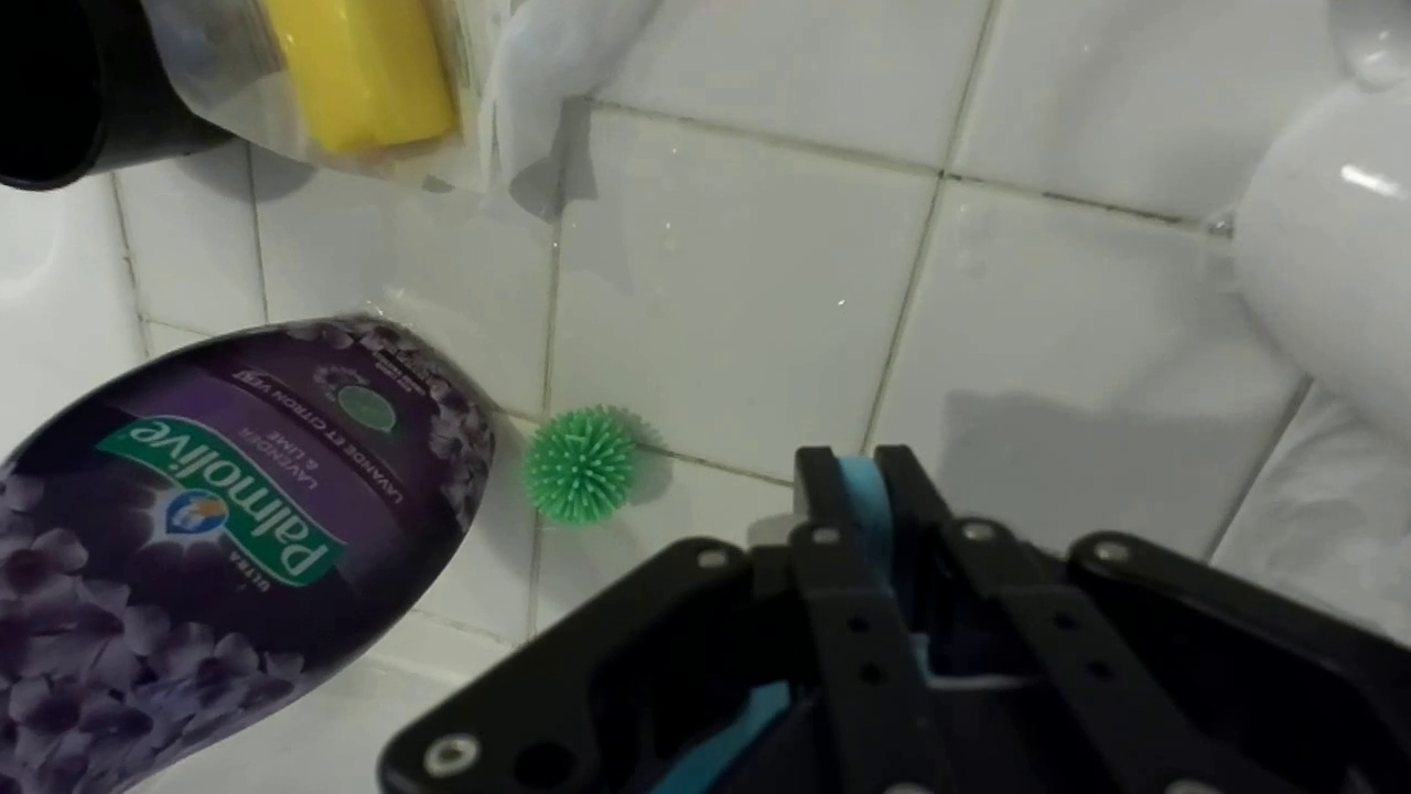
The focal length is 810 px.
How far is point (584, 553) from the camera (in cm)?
31.6
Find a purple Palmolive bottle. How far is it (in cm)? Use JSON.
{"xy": [222, 518], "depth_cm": 20.0}
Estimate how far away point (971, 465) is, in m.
0.26
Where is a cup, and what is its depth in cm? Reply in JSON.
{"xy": [44, 88], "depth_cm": 23.7}
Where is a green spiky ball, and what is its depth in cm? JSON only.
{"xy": [583, 465], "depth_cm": 26.1}
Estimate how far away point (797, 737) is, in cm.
8.8
